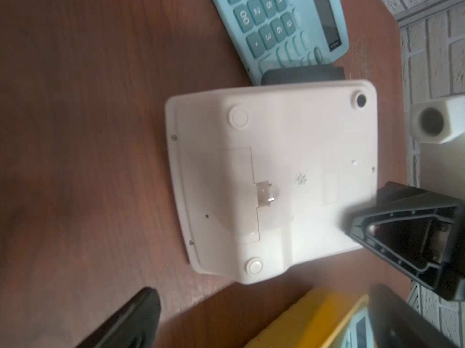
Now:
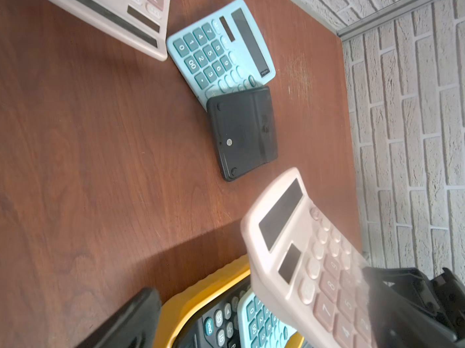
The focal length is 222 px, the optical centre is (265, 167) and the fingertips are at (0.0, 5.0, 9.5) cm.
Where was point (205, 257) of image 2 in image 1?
[247, 310]
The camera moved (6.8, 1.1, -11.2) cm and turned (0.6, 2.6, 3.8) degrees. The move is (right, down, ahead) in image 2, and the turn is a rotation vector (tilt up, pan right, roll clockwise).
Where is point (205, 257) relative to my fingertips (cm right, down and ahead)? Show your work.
In image 1: (247, 310)
Lens distortion: small
Without the rotation = (247, 310) rotated by (-0.6, -2.6, -3.8) degrees = (246, 315)
Disparity in y = 315 - 257 = 58 px
Pixels from centre = 315 - 167 = 148 px
Depth = (focal length × move down - pixels from centre × move ahead) / disparity = (222 × 1.1 - 148 × (-11.2)) / 58 = (244.2 - (-1657.6)) / 58 = 1901.8 / 58 = 32.8 cm
Right of the camera ≈ -8.8 cm
Down from the camera ≈ 12.5 cm
Offset = (right, down, depth) - fingertips = (-8.8, 12.5, 32.8) - (0.0, 5.0, 9.5) = (-8.8, 7.5, 23.3) cm
Would the fingertips close on that exact spot? no
